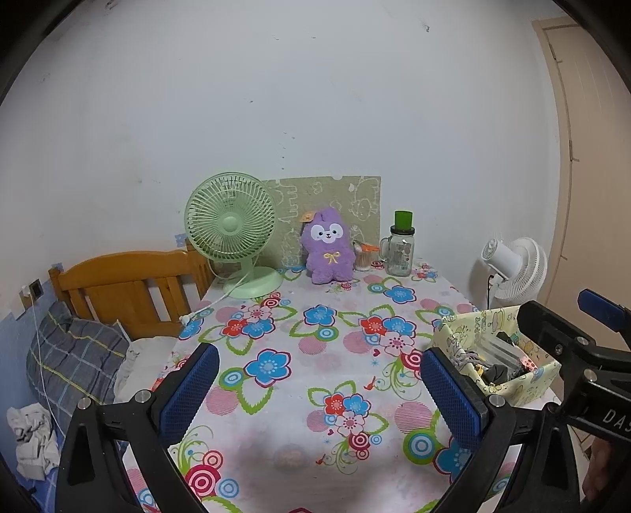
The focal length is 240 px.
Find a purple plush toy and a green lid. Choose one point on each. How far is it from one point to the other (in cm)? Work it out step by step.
Purple plush toy: at (325, 241), depth: about 66.7 cm
Green lid: at (402, 216), depth: about 63.3 cm
Difference in the image plane: about 22.3 cm
Depth difference = 66.7 - 63.3 = 3.4 cm
Straight-line distance = sqrt(difference in the image plane^2 + depth difference^2) = sqrt(22.3^2 + 3.4^2) = 22.6 cm
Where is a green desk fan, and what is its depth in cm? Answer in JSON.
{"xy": [231, 214], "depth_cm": 48.8}
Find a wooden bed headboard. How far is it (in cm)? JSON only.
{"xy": [112, 280], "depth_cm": 69.7}
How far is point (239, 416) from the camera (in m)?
0.30
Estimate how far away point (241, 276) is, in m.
0.68
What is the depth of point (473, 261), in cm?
87.3
